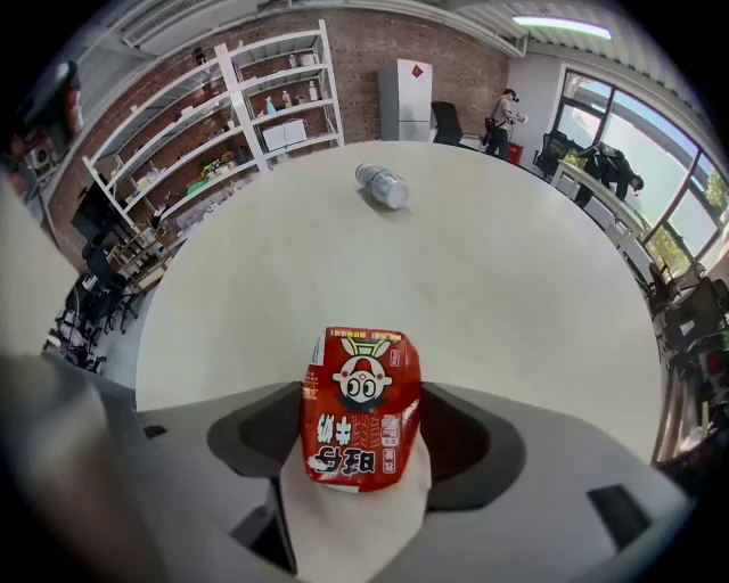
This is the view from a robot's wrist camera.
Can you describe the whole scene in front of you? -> My gripper is at a pale table, with a red printed package between its jaws and a silvery cylindrical item further away. Beyond the table is a workshop-like room with white shelves, a brick wall, a fridge-like cabinet and large windows. Two people are in the background on the right.
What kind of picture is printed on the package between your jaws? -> A cartoon face
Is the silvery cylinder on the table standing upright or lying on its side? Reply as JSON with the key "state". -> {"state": "lying on its side"}
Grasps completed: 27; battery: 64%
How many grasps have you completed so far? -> 27 grasps
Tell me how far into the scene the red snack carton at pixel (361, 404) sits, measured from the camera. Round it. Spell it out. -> Eight centimetres.
